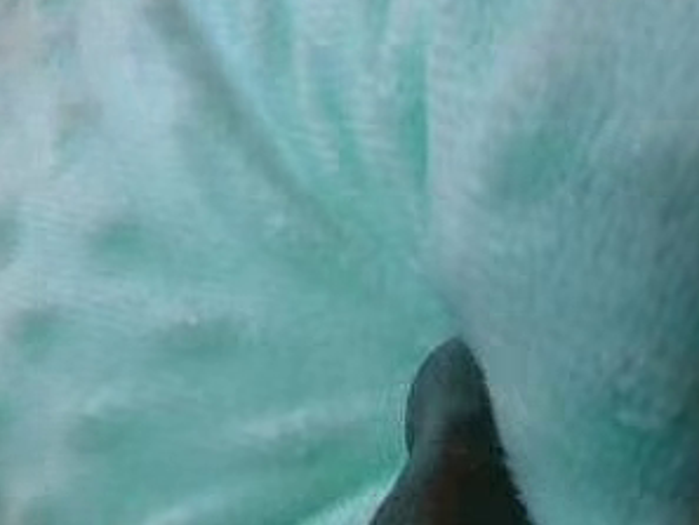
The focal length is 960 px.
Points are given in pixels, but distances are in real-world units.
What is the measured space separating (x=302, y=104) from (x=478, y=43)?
0.036 metres

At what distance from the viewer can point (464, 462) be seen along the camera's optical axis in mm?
63

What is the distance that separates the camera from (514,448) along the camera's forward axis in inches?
2.50

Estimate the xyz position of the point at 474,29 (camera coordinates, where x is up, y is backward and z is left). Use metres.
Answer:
(0.017, -0.072, -0.009)

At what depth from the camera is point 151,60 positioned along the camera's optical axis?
0.120 metres

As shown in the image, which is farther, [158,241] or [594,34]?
[158,241]

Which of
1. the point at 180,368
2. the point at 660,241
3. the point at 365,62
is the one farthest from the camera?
the point at 180,368

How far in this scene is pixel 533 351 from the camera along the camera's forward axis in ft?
0.207

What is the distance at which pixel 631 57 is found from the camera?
63 millimetres

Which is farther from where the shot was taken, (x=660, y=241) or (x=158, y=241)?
(x=158, y=241)

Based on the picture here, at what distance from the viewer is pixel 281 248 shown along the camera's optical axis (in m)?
0.110

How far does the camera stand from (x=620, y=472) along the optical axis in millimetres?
60

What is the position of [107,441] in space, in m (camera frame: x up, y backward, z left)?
(-0.022, -0.122, 0.029)

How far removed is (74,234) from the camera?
4.85 inches

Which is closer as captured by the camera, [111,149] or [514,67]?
[514,67]

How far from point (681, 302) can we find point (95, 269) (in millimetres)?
80

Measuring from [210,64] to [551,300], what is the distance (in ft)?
0.213

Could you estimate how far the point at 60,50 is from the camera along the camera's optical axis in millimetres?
136

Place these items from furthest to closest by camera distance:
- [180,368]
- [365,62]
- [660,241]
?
[180,368], [365,62], [660,241]

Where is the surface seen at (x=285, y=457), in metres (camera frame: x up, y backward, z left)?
(-0.023, -0.112, 0.007)
